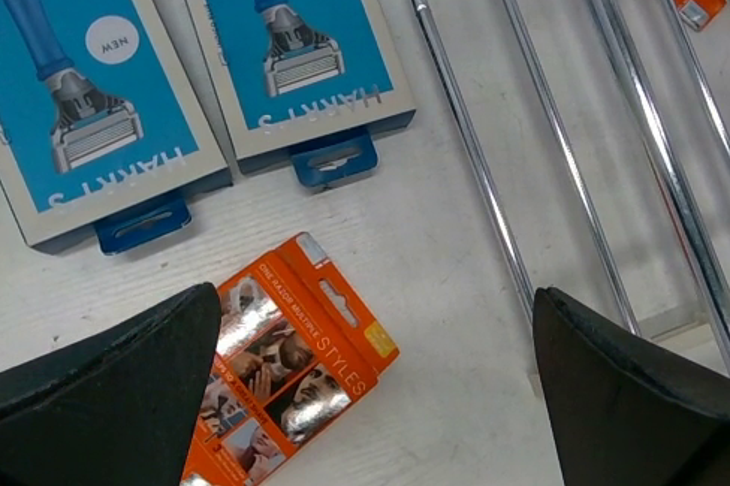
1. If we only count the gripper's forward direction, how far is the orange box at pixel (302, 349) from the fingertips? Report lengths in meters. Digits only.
0.074
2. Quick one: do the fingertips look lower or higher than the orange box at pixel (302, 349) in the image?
higher
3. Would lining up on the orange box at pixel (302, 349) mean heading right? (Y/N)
N
